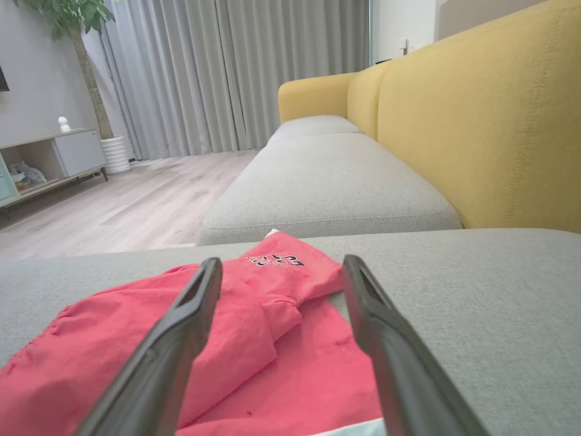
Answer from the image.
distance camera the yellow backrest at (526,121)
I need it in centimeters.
48.5

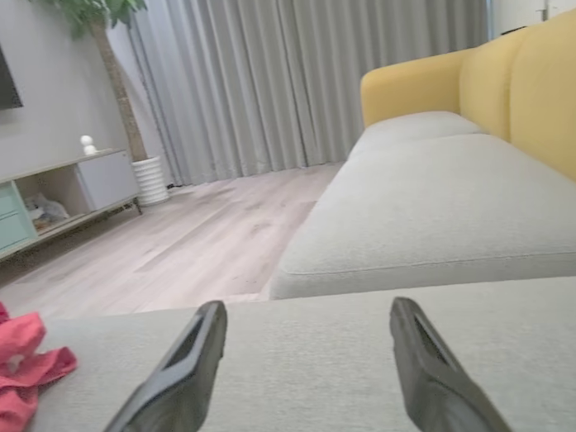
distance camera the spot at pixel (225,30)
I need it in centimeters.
372.2

